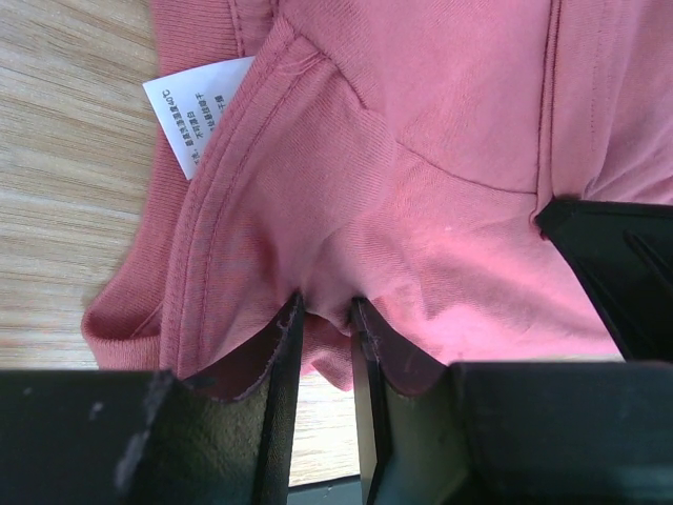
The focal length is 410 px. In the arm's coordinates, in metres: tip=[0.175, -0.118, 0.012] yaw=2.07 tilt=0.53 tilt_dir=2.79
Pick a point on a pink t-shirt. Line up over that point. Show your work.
Pink t-shirt: pixel (395, 137)
Spot straight below the gripper: (328, 305)
Offset right in the picture ≈ 0.022 m
Offset up in the picture ≈ 0.059 m
Picture right, in the arm's axes = (cos(yaw), sin(yaw)) = (cos(2.07), sin(2.07)) = (-0.479, 0.878)
Picture up, in the arm's axes = (-sin(yaw), cos(yaw)) = (-0.878, -0.479)
Move = offset right × picture right + offset up × picture up = 0.022 × (-0.479, 0.878) + 0.059 × (-0.878, -0.479) = (-0.062, -0.009) m
Goal = tip + move = (0.175, -0.118) + (-0.062, -0.009) = (0.113, -0.127) m
Length of the move = √((-0.062)² + (-0.009)²) = 0.063 m
Lined up before moving (within 0.02 m)? 0.063 ≥ 0.02, so no
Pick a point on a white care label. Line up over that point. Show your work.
White care label: pixel (190, 100)
Spot straight below the gripper: (328, 305)
Offset right in the picture ≈ -0.035 m
Offset up in the picture ≈ 0.073 m
Picture right, in the arm's axes = (cos(yaw), sin(yaw)) = (cos(2.07), sin(2.07)) = (-0.479, 0.878)
Picture up, in the arm's axes = (-sin(yaw), cos(yaw)) = (-0.878, -0.479)
Move = offset right × picture right + offset up × picture up = -0.035 × (-0.479, 0.878) + 0.073 × (-0.878, -0.479) = (-0.047, -0.066) m
Goal = tip + move = (0.175, -0.118) + (-0.047, -0.066) = (0.128, -0.184) m
Length of the move = √((-0.047)² + (-0.066)²) = 0.081 m
Lined up before moving (within 0.02 m)? 0.081 ≥ 0.02, so no
